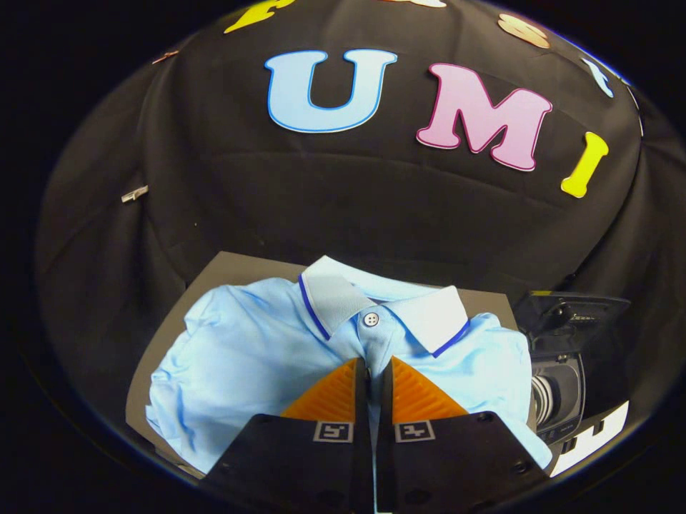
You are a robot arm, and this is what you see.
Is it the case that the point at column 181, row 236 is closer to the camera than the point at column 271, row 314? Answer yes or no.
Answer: No
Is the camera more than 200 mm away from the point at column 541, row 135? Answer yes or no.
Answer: Yes
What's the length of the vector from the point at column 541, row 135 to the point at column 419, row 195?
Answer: 454 mm
